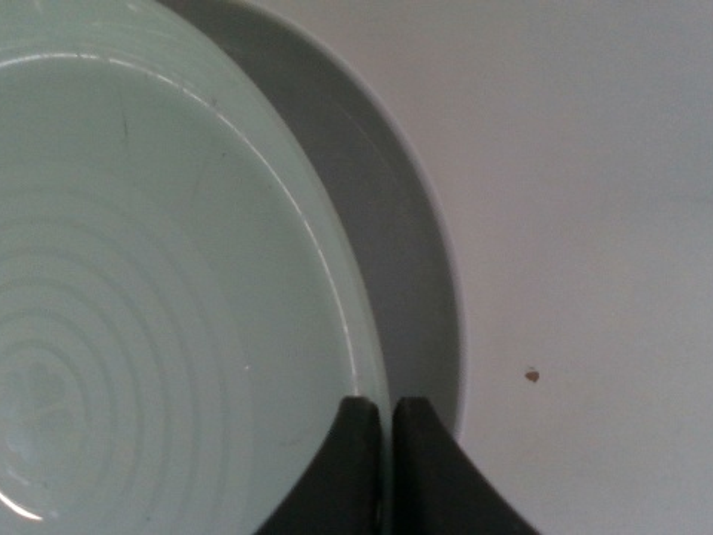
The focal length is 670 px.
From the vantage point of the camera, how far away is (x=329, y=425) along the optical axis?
0.458 feet

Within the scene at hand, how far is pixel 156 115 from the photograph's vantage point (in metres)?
0.146

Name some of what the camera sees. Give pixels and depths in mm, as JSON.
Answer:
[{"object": "grey bowl", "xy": [385, 223], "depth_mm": 178}]

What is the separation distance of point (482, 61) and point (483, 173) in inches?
1.10

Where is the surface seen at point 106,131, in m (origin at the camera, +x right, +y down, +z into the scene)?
(-0.055, -0.030, 0.148)

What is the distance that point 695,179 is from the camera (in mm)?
156

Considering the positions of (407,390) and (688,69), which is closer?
(688,69)

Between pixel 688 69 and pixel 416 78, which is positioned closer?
pixel 688 69

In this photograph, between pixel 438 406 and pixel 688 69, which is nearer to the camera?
pixel 688 69

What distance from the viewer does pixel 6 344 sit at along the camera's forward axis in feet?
0.504

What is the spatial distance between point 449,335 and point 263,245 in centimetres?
5.8

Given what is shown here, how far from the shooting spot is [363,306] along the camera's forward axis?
0.180 m

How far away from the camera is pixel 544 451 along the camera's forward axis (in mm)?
170

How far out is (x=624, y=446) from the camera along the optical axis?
6.44 inches

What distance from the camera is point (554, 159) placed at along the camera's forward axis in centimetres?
16.6

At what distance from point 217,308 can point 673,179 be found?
10.8 cm

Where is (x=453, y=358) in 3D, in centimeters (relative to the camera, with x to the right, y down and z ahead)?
(2.5, 2.4, 17.4)

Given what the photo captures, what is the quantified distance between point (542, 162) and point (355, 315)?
6.2 cm
